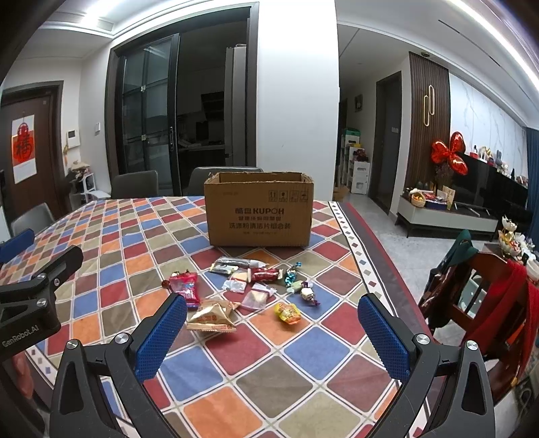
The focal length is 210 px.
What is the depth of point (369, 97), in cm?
287.7
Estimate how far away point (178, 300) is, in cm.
9.8
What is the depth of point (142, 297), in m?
0.314
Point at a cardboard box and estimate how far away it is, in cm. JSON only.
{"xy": [251, 209], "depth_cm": 43.2}
